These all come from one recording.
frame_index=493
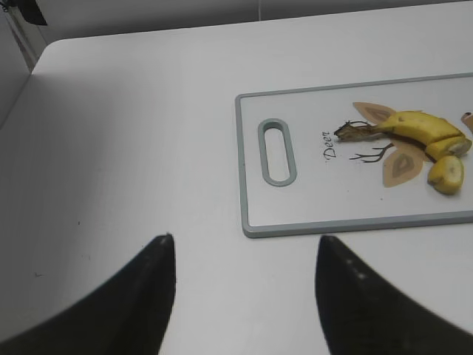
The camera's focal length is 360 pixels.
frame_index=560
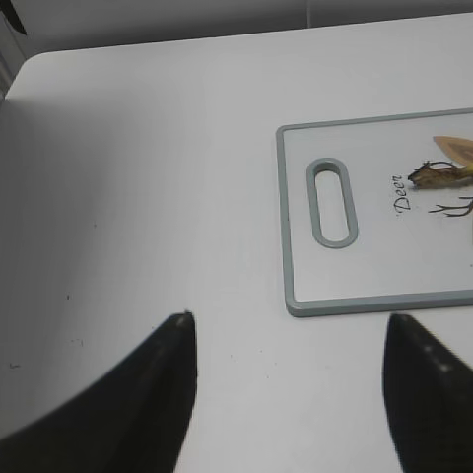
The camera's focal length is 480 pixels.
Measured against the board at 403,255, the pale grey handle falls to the left in the image.
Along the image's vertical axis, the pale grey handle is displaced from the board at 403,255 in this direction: up.
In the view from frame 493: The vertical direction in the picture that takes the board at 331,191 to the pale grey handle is up.
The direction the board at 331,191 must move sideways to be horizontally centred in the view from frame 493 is left.
